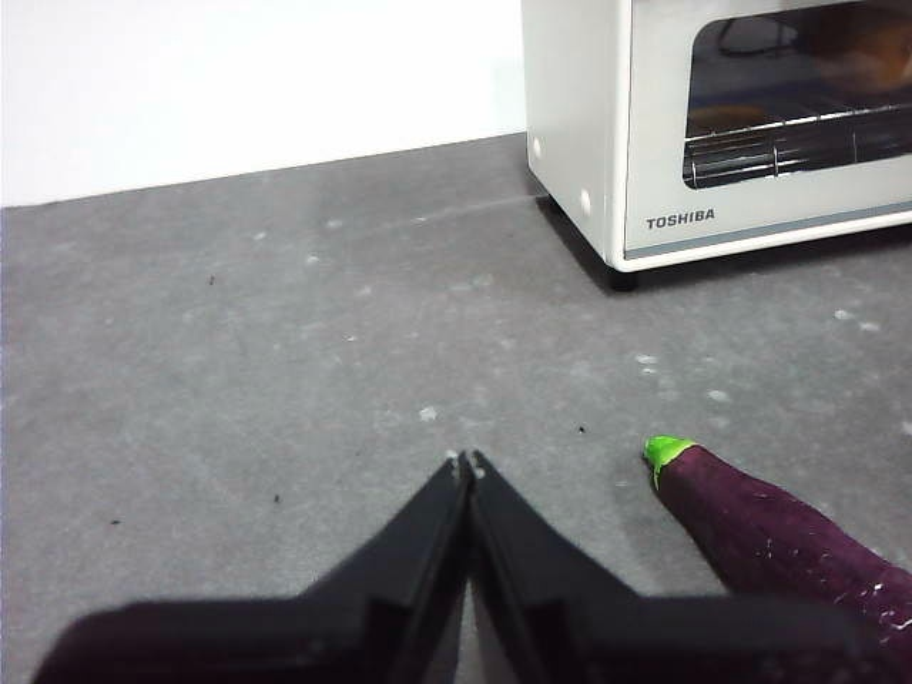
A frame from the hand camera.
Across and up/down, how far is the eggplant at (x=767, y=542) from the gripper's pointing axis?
right by 3.9 inches, then down by 2.7 inches
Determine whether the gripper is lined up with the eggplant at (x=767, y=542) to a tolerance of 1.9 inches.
no
